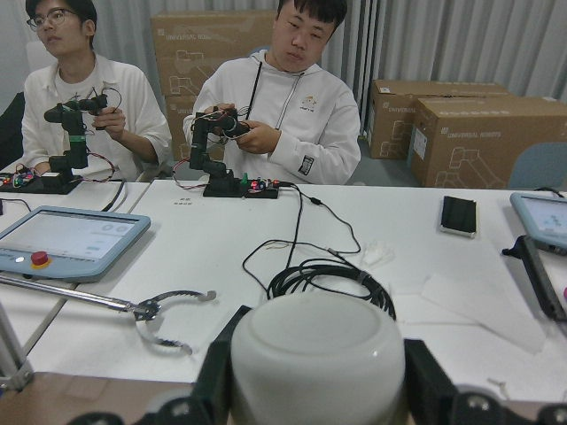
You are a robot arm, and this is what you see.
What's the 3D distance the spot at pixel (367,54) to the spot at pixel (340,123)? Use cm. 198.2 centimetres
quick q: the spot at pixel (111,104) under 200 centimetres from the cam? yes
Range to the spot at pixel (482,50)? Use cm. 301.8 centimetres
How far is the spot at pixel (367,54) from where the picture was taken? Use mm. 3051 millimetres
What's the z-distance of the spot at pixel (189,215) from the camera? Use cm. 100.4 centimetres
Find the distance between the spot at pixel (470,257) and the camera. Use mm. 866 millimetres
